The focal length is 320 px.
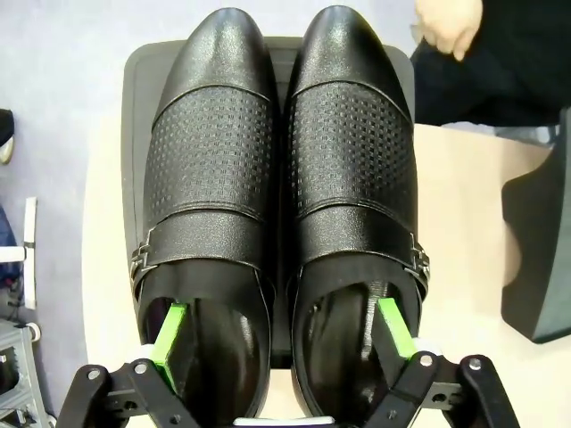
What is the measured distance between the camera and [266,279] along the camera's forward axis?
0.486 feet

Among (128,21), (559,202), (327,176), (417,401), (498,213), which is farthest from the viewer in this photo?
(128,21)

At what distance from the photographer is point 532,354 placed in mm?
316

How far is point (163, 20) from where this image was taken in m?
1.217

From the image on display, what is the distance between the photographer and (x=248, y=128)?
0.162 meters

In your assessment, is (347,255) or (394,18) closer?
(347,255)

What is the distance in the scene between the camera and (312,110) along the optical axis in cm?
16.6

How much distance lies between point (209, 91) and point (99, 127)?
0.237m

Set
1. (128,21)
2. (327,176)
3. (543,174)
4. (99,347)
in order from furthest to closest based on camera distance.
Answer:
(128,21), (99,347), (543,174), (327,176)

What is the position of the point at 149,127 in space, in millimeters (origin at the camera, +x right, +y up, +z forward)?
(-97, 65, 211)

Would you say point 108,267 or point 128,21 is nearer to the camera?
point 108,267

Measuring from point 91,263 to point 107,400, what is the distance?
27.5 cm

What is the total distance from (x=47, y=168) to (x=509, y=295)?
5.304 feet

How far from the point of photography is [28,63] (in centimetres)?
119.3

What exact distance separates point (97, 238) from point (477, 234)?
0.427 meters

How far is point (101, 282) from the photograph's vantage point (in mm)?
308

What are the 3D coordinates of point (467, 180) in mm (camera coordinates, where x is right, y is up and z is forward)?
(213, 45, 334)

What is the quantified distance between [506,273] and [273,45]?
35.5 cm

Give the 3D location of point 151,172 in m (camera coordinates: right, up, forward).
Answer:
(-0.074, 0.026, 0.167)

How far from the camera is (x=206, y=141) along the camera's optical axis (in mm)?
157

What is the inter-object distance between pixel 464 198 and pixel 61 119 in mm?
1558

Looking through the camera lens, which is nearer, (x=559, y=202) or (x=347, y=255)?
(x=347, y=255)

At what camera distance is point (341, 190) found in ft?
0.499
